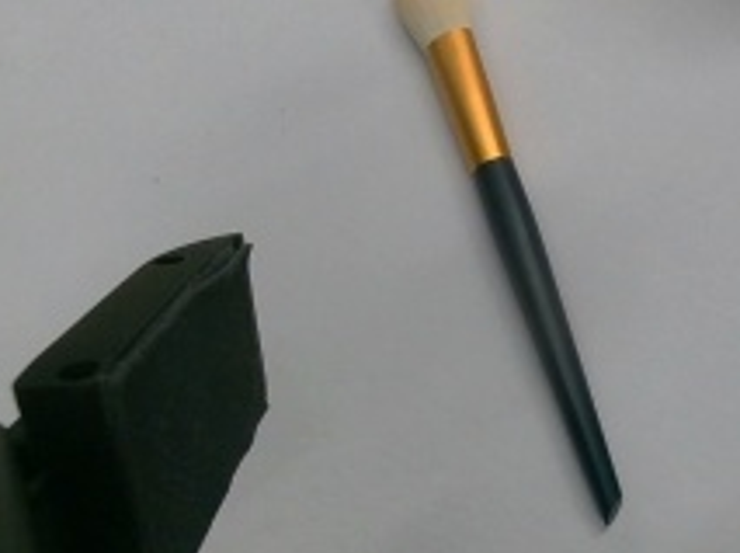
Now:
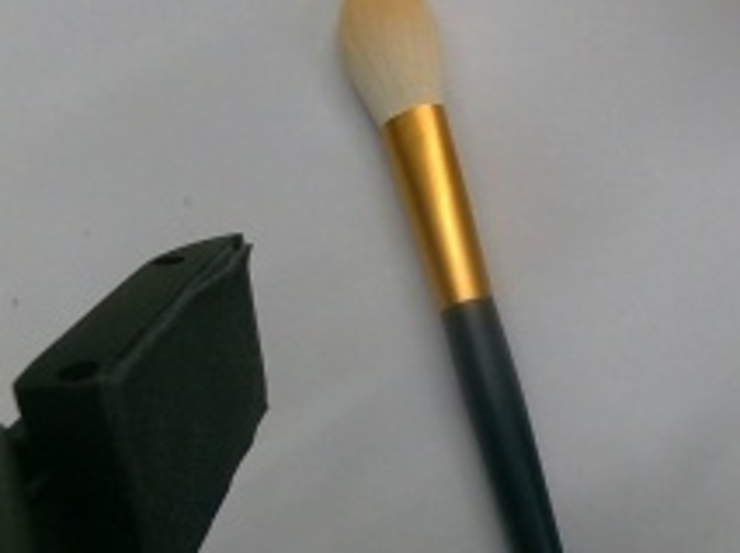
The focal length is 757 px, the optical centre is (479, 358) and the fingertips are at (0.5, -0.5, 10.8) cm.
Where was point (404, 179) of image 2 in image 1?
[444, 83]
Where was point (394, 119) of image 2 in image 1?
[435, 41]
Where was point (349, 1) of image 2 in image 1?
out of view
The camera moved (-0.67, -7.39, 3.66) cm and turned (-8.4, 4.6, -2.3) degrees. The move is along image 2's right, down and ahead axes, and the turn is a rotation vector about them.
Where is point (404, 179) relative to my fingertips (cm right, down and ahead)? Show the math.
Same point in image 1: (444, 83)
Lens distortion: small
With the camera's turn undone = (444, 83) rotated by (8.4, -4.6, 2.3) degrees = (392, -56)
Parallax in y = -56 - 179 = -235 px
Pixels from centre = -56 - 358 = -414 px
Depth = (focal length * move down - pixels from centre * move ahead) / parallax = (757 * (-7.39) - (-414) * 3.66) / (-235) = (-5594.23 - (-1515.24)) / (-235) = -4078.99 / (-235) = 17.4 cm
Right of the camera = (x - centre x) * depth / focal length = (404 - 479) * 17.4 / 757 = -1.7 cm
Down from the camera = (y - centre y) * depth / focal length = (179 - 358) * 17.4 / 757 = -4.1 cm
Offset = (right, down, depth) - fingertips = (-1.7, -4.1, 17.4) - (0.5, -0.5, 10.8) = (-2.2, -3.6, 6.6) cm
Would the fingertips close on that exact spot? no
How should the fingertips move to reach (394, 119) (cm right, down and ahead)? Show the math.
Same point in image 1: (435, 41)
Lens distortion: small
With the camera's turn undone = (435, 41) rotated by (8.4, -4.6, 2.3) degrees = (384, -105)
Parallax in y = -105 - 119 = -224 px
Pixels from centre = -105 - 358 = -463 px
Depth = (focal length * move down - pixels from centre * move ahead) / parallax = (757 * (-7.39) - (-463) * 3.66) / (-224) = (-5594.23 - (-1694.58)) / (-224) = -3899.65 / (-224) = 17.4 cm
Right of the camera = (x - centre x) * depth / focal length = (394 - 479) * 17.4 / 757 = -2.0 cm
Down from the camera = (y - centre y) * depth / focal length = (119 - 358) * 17.4 / 757 = -5.5 cm
Offset = (right, down, depth) - fingertips = (-2.0, -5.5, 17.4) - (0.5, -0.5, 10.8) = (-2.5, -5.0, 6.6) cm
Would the fingertips close on that exact spot? no
